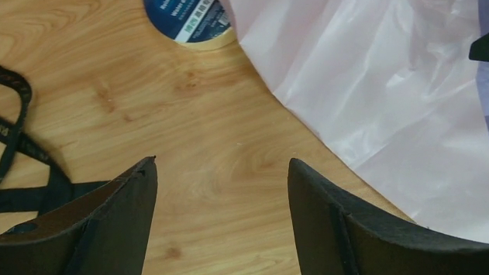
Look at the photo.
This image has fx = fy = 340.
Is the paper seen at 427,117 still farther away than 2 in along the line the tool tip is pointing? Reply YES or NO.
YES.
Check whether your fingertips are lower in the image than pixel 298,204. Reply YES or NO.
NO.
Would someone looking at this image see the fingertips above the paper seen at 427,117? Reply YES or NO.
NO.
